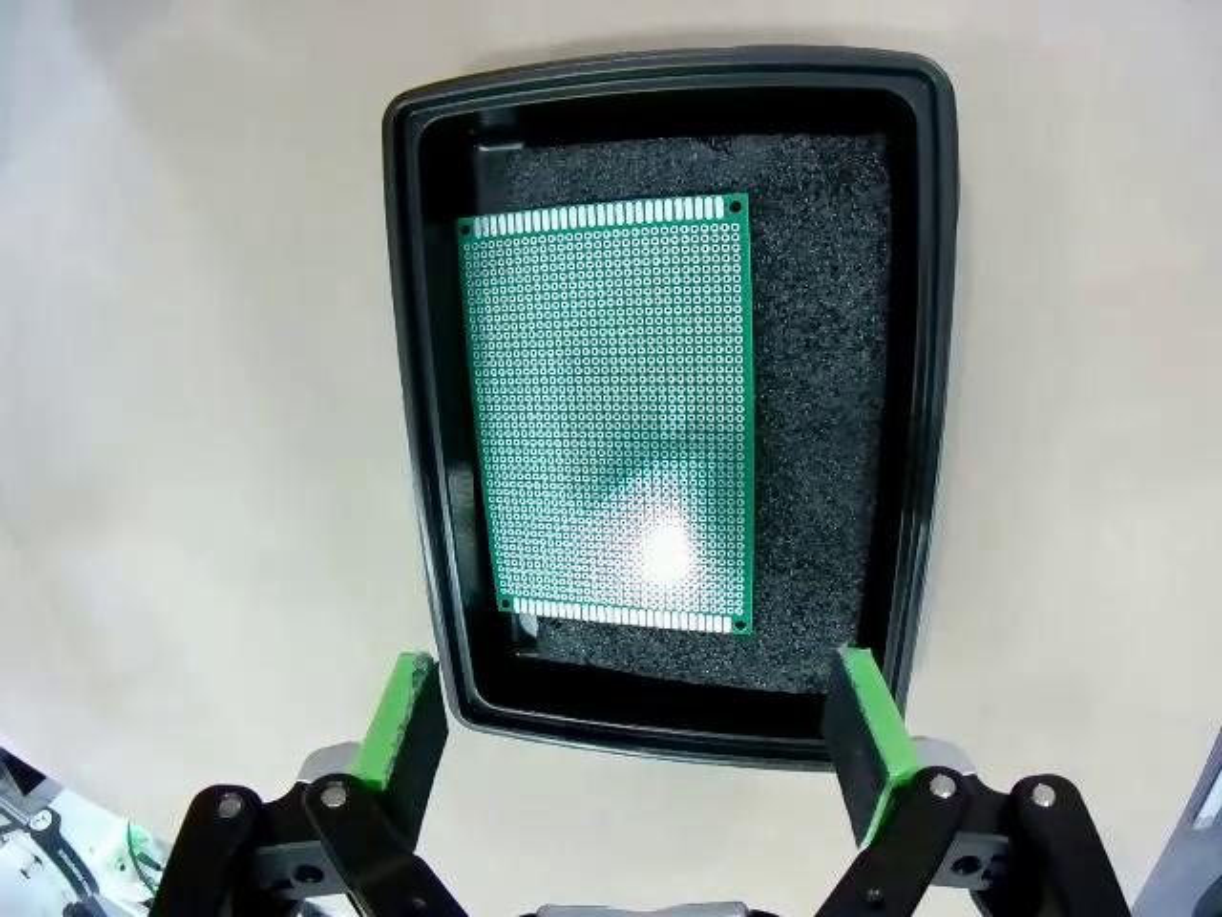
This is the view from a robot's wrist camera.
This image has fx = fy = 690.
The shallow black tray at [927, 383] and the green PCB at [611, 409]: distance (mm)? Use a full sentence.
The vector from the shallow black tray at [927, 383] to the green PCB at [611, 409] has a length of 83 millimeters.
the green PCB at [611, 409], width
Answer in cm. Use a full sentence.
The green PCB at [611, 409] measures 7.8 centimeters across.
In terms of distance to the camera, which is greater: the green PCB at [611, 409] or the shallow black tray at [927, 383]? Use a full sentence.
Between the green PCB at [611, 409] and the shallow black tray at [927, 383], the one lying at greater depth is the green PCB.
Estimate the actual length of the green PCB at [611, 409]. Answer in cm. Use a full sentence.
Taking its longest dimension, the green PCB at [611, 409] measures about 12.1 centimeters.
